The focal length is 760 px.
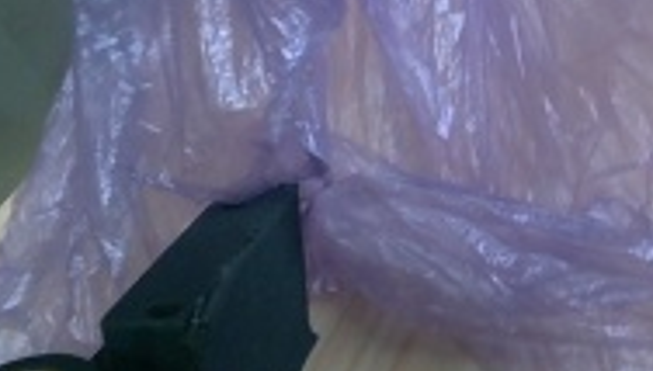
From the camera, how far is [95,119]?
0.110 metres

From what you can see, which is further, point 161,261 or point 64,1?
point 64,1

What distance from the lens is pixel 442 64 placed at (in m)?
0.103

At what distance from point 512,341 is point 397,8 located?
0.051m

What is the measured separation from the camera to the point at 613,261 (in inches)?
3.39

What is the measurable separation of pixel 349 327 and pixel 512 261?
2.2 cm

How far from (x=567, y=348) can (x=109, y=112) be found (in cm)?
6.8

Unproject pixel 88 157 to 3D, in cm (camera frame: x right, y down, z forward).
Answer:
(-3.0, -0.3, 10.7)

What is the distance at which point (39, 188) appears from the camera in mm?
107

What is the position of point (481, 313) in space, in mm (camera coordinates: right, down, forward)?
(18, 15, 87)

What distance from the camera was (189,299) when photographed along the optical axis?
0.238 feet

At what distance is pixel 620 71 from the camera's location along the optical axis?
98mm

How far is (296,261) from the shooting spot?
0.093 m

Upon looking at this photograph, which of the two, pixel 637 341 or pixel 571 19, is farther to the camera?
pixel 571 19

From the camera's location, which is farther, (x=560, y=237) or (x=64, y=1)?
(x=64, y=1)

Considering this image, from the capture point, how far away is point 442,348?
9.0cm

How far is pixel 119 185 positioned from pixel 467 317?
4.8 centimetres

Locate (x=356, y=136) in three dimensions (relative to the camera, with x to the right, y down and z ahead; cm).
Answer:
(0.4, -0.6, 10.1)

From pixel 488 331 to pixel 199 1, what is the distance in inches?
2.50

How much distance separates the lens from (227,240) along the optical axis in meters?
0.084
